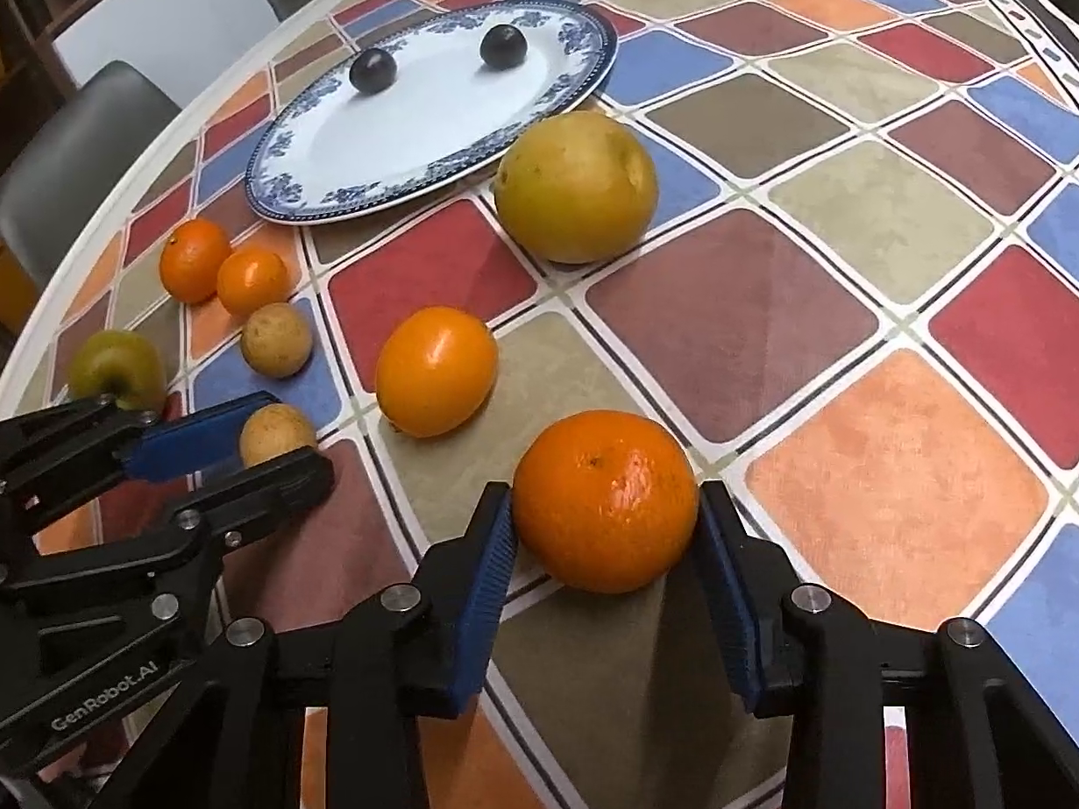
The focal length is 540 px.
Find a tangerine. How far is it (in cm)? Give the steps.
Location: (603, 485)
Edges: (512, 501), (696, 501)
Apparent size = 696 - 512 = 184 px
Real size ≈ 3.7 cm
Depth = focal length × real size / apparent size = 540 × 3.7 / 184 = 10.9 cm
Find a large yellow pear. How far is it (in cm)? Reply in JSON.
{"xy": [574, 184], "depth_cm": 14.3}
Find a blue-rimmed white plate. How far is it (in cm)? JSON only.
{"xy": [340, 152], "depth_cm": 24.7}
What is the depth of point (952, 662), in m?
0.055
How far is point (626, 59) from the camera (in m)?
0.256
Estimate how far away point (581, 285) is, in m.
0.172
